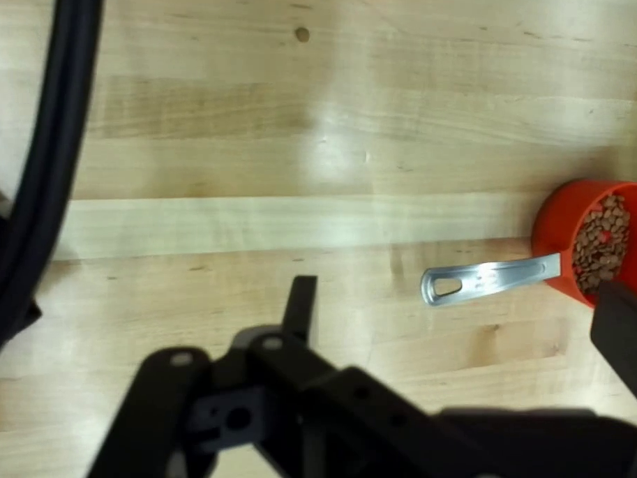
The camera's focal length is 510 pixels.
Looking through the camera, the spot at pixel (454, 240) is about 278 millimetres away.
Looking through the camera, the spot at pixel (497, 295) is about 291 millimetres away.
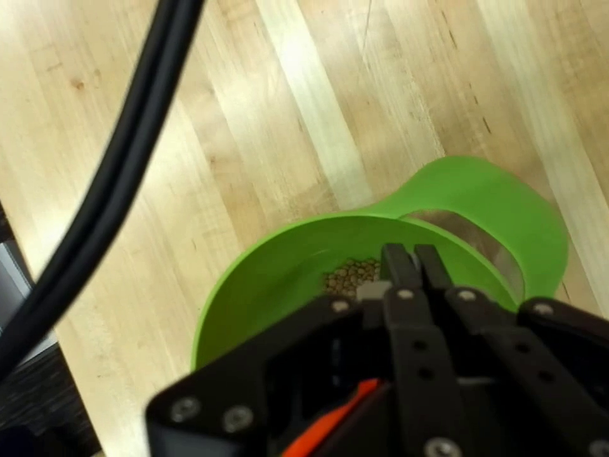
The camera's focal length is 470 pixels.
Looking through the camera, the spot at pixel (251, 347) is about 104 millimetres away.
Looking through the camera, the spot at pixel (360, 44) is about 311 millimetres away.
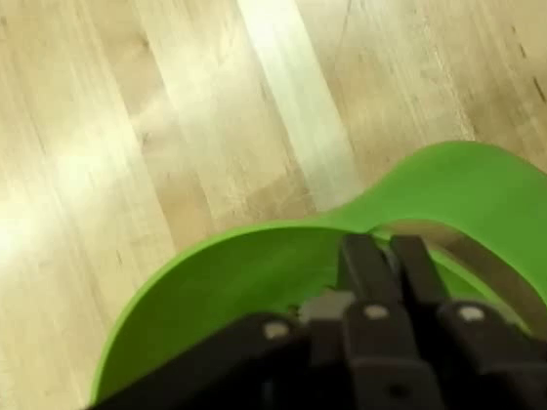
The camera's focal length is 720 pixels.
Looking through the camera, the spot at pixel (344, 260) is about 159 millimetres away.
Looking through the camera, the spot at pixel (201, 102) is about 362 millimetres away.
